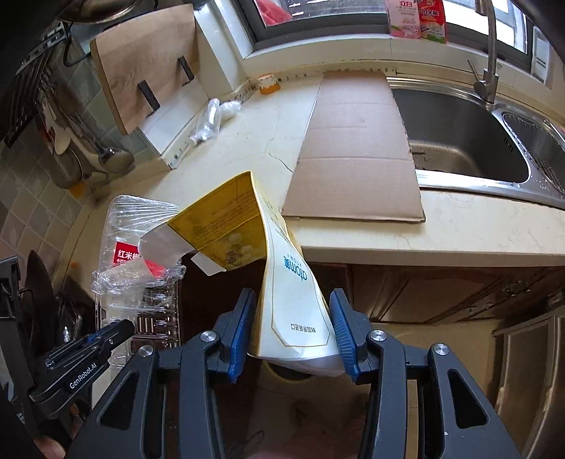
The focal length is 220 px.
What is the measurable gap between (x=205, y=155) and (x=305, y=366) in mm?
463

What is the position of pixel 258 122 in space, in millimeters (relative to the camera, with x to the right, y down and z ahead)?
(-67, -267, 441)

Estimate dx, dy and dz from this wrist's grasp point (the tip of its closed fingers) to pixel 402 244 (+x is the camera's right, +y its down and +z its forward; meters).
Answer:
(0.129, -0.033, 0.095)

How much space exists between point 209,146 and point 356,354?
1.655 feet

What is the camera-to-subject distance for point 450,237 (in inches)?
8.22

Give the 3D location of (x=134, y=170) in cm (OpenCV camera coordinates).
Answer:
(-43.0, -19.8, 48.3)

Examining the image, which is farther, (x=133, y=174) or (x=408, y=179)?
(x=133, y=174)

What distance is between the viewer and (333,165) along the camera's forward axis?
0.297 meters

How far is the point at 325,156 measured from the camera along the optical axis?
1.017 ft

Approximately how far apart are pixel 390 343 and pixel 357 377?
1.8cm

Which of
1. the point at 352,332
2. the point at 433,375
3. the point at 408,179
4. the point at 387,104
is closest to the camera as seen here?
the point at 433,375

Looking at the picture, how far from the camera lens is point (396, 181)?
25.6 centimetres

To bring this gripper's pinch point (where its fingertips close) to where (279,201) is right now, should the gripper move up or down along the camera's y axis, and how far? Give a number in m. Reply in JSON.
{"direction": "up", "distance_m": 0.091}

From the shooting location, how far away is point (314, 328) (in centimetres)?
9.2

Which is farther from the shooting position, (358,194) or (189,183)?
(189,183)

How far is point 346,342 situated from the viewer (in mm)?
79

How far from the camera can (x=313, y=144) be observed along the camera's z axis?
333 mm

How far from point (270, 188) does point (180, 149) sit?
33.0 cm

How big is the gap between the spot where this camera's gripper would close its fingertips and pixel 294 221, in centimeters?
15.8

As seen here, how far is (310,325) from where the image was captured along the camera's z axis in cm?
9.2

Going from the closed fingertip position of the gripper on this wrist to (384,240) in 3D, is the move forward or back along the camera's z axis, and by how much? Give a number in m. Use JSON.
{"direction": "forward", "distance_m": 0.103}

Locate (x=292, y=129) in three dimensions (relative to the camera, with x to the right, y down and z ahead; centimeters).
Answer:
(0.8, -21.3, 38.4)

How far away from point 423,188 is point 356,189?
0.097 m

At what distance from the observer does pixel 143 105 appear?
13.25 inches

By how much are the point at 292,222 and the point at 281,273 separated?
0.594 ft

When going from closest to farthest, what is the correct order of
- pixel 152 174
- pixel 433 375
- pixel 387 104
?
pixel 433 375 → pixel 387 104 → pixel 152 174

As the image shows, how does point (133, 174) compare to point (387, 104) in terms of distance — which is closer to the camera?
point (387, 104)
